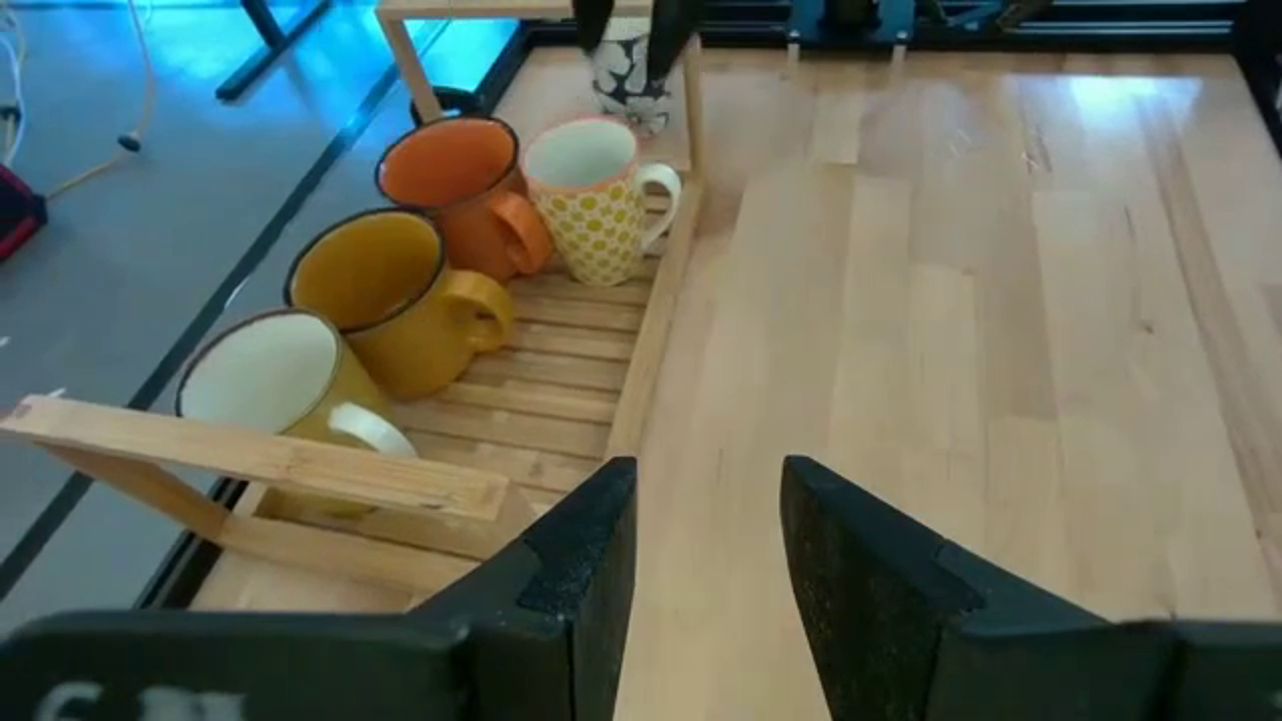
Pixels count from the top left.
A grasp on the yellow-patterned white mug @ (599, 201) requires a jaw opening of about 0.116 m.
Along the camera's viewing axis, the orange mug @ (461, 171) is 0.530 m out.
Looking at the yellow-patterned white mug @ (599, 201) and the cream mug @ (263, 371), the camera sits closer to the cream mug.
